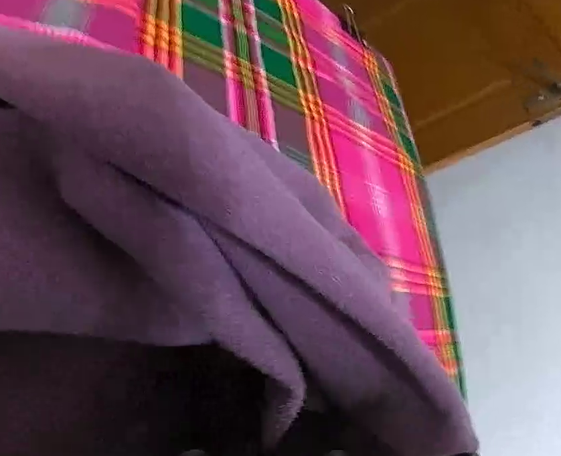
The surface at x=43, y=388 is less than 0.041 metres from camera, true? No.
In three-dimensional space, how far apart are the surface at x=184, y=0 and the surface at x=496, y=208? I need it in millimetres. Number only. 1213
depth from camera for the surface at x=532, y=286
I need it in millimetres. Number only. 1073
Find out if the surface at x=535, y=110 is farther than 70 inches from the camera No.
